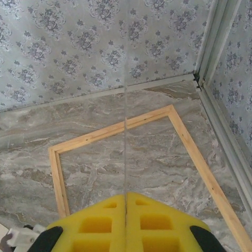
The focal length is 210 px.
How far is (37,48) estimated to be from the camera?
1.528 feet

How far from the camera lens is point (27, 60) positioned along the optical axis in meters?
0.489

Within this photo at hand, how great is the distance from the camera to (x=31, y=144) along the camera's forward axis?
21.12 inches

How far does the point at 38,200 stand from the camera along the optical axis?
0.463 metres

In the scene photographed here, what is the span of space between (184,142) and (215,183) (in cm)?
11.5

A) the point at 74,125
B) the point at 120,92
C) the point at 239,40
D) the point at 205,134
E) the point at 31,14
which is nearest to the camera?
the point at 31,14

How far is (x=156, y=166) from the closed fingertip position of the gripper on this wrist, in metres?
0.396

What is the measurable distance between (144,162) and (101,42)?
11.84 inches

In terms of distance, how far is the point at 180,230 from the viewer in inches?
2.40

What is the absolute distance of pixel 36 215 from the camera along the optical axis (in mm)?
446

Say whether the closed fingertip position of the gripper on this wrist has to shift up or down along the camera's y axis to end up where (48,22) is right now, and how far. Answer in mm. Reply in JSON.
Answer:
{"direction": "up", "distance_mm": 251}

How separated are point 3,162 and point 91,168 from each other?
0.236m

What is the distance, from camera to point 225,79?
53.7cm

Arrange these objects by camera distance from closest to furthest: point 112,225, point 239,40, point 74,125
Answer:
point 112,225, point 239,40, point 74,125

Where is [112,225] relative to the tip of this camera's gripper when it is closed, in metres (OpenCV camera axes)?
(-0.004, -0.004, -0.028)

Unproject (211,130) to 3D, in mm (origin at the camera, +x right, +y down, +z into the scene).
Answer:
(214, 11, 513)

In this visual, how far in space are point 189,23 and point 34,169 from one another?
0.514 meters

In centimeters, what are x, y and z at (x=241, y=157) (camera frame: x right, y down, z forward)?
(26.6, 7.3, 47.3)

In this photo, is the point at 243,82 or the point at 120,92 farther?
the point at 120,92

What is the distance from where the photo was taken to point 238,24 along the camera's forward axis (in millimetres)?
436

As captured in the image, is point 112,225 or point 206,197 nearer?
point 112,225

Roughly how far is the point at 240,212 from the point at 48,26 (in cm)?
55.5

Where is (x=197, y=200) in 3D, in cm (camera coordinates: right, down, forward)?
(15.0, 15.7, 43.3)

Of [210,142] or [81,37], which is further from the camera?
[210,142]

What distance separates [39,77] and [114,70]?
0.654ft

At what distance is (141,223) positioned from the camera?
2.77 inches

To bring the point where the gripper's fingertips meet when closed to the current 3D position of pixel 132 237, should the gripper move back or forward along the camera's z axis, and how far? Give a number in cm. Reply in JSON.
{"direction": "back", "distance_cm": 3.5}
